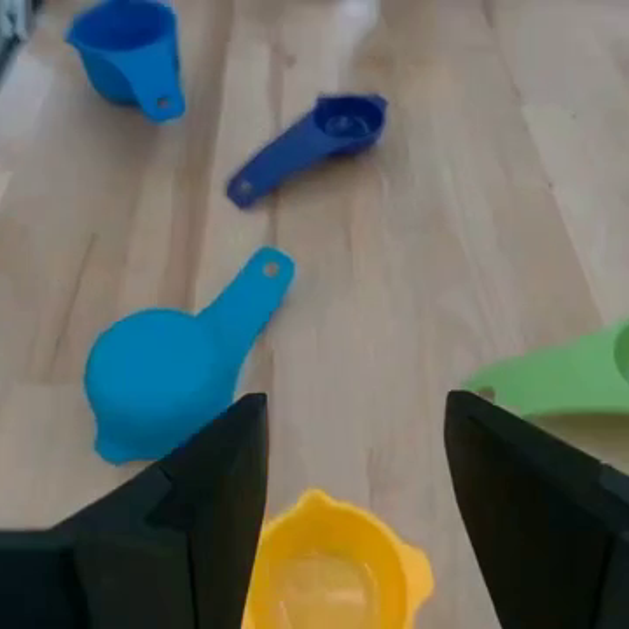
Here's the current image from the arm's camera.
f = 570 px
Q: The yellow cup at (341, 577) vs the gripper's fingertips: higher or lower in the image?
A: The yellow cup at (341, 577) is lower in the image.
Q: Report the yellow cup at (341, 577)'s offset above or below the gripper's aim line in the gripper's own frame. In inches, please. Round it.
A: The gripper should go 5 inches down.
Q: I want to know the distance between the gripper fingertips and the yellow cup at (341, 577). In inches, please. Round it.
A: 6 inches in a straight line.
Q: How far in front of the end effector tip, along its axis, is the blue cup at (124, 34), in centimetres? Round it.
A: It's 39 centimetres.
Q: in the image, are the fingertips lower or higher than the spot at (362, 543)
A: The fingertips are higher in the image.
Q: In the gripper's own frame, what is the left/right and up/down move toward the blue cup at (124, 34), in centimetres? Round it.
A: Go 14 centimetres left and 11 centimetres up.
